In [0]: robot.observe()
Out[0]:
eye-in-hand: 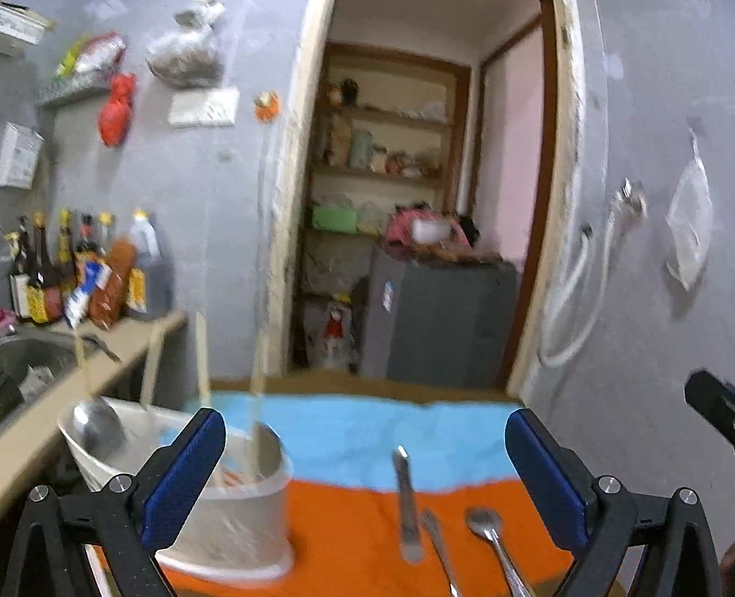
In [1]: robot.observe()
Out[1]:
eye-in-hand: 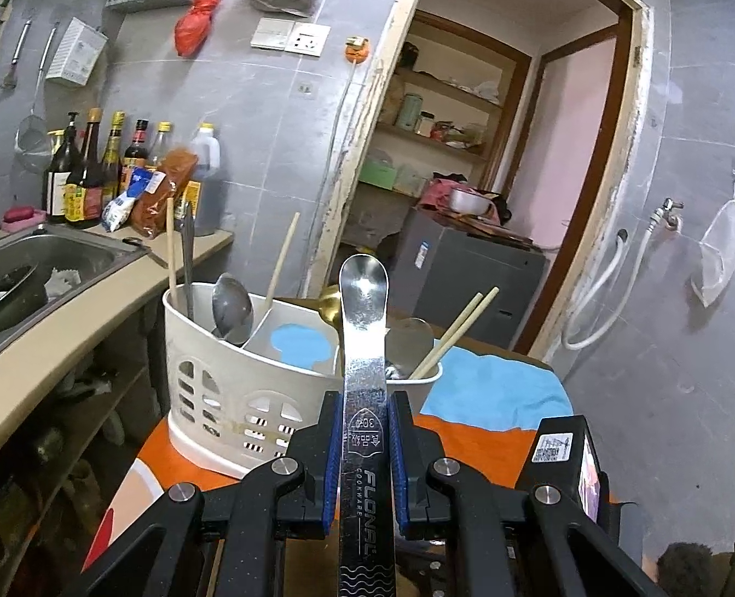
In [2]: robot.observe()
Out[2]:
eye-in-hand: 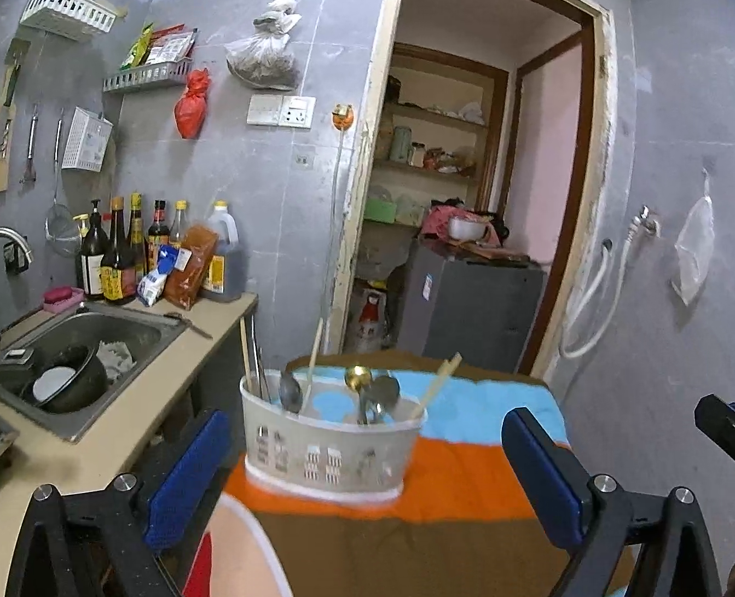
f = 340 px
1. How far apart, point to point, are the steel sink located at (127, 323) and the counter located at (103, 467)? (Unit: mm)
465 mm
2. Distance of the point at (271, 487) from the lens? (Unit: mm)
324 mm
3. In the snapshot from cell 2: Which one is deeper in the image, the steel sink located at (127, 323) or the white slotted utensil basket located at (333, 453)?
the steel sink
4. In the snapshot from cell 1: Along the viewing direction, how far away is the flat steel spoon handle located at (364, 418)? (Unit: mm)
112 mm
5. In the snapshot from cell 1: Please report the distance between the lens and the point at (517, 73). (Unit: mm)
1626 mm
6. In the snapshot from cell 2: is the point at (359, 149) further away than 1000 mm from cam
no
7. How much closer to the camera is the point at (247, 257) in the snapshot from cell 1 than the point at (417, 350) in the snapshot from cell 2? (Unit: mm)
642 mm
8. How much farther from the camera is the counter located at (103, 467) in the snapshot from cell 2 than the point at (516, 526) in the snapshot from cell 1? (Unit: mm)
213 mm
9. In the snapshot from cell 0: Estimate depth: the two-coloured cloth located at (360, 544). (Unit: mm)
253 mm
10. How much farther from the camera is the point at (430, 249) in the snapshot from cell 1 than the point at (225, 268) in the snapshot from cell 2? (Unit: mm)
435 mm
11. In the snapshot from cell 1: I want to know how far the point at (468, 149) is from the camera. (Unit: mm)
1918 mm
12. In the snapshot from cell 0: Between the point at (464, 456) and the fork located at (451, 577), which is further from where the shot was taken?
the point at (464, 456)
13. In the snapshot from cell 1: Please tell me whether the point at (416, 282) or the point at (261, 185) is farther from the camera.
the point at (416, 282)
